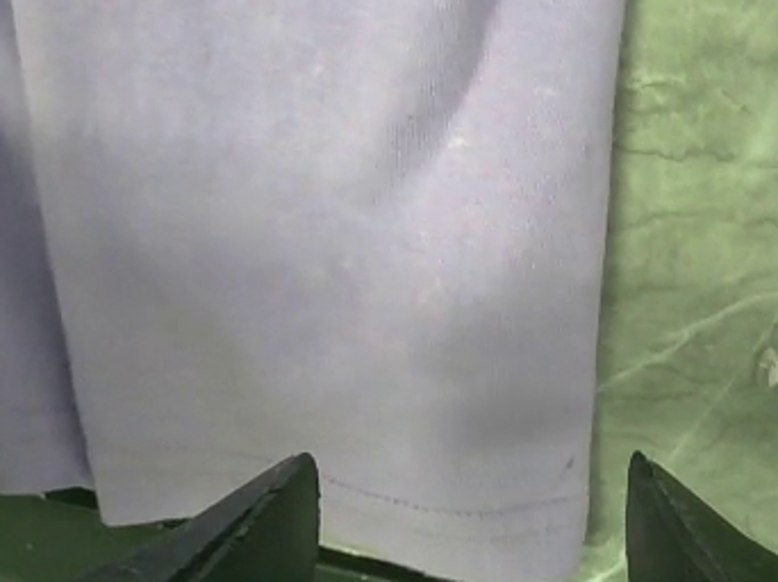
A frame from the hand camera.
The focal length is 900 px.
Operator: Lateral offset direction of the cloth near x=180, y=151 relative to the TCP: left or right?
Robot: Left
Operator: How far must the jaws travel forward to reach the level of the cloth near x=180, y=151? [meters]
Robot: 0.08 m
